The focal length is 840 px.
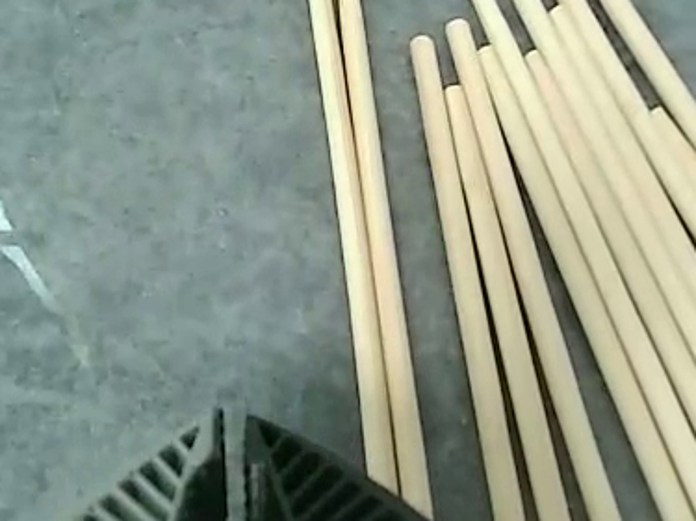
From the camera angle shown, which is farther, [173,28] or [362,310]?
[173,28]

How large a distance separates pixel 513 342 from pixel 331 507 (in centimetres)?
7.9

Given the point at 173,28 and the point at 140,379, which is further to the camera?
the point at 173,28

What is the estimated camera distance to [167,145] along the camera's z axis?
0.19 meters

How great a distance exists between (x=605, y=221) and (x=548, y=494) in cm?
6.1

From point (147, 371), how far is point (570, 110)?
0.11 metres

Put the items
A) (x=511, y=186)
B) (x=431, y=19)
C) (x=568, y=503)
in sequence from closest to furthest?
(x=568, y=503) → (x=511, y=186) → (x=431, y=19)

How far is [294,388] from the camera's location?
0.560 ft

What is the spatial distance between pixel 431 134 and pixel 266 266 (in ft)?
0.16

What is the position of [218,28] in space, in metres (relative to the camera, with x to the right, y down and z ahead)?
(-0.031, -0.056, 0.203)

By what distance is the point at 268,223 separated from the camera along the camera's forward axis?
184 mm

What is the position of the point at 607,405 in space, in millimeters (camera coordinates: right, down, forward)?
(53, 30, 174)

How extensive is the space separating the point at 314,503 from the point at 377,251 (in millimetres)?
80

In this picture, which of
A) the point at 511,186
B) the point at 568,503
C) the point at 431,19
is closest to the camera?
the point at 568,503

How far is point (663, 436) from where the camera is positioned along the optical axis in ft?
0.55

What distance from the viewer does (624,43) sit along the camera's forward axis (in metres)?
0.21

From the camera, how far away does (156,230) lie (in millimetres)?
181

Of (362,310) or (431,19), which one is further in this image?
(431,19)

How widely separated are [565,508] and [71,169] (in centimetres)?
12.6

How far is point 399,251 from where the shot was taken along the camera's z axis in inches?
7.27

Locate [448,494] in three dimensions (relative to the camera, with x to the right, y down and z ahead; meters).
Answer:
(0.020, 0.046, 0.165)

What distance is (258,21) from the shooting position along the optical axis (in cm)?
20.4

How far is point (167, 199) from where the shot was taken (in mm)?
184
